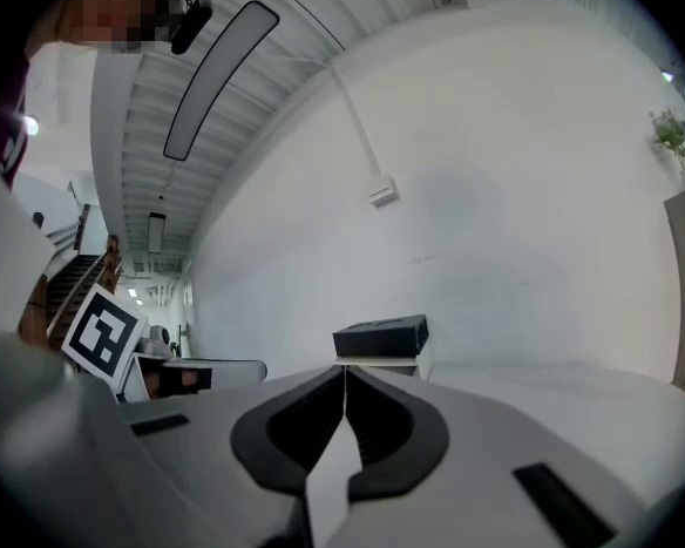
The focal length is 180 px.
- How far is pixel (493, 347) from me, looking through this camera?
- About 37.2 centimeters
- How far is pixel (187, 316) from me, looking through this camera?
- About 253.6 centimeters
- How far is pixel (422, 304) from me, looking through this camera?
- About 49.4 centimeters
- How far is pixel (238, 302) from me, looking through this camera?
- About 117.5 centimeters
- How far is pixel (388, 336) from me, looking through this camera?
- About 40.5 centimeters
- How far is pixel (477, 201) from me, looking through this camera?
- About 40.5 centimeters
